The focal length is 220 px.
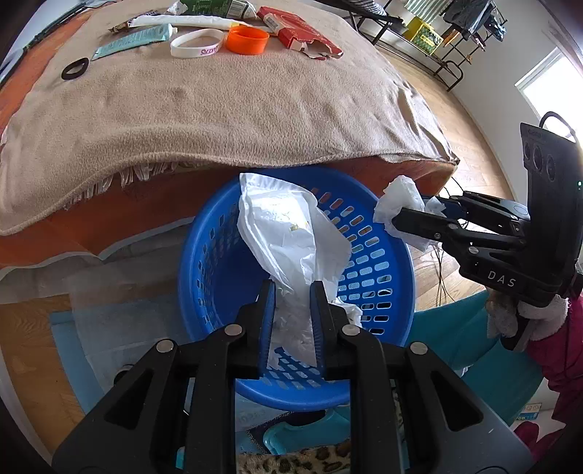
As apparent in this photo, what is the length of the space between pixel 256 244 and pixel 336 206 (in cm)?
19.0

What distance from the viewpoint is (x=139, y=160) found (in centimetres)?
10.5

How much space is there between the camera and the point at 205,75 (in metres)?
0.15

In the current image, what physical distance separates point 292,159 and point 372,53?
406mm

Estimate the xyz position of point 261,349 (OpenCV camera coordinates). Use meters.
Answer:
(-0.011, 0.041, 0.069)

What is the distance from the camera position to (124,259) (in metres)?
0.32

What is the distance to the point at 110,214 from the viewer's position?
0.16m

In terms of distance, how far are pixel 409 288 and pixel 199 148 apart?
0.24 metres

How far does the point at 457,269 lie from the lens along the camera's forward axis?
652mm

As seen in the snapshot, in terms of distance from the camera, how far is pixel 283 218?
0.11 meters

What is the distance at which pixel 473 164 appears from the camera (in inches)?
44.77

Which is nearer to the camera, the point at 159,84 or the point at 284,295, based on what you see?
the point at 284,295

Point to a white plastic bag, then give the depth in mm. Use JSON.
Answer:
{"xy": [291, 233], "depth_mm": 107}

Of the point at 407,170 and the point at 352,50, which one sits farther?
the point at 352,50

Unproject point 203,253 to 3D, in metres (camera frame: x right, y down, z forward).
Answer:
(-0.077, 0.021, 0.184)

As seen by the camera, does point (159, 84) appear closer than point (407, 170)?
Yes

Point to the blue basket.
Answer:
[204,255]

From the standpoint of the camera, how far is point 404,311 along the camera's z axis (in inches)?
8.37

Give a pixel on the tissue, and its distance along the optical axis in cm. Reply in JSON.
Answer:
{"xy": [400, 189], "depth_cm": 14.0}

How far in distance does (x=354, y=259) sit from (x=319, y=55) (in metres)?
0.28
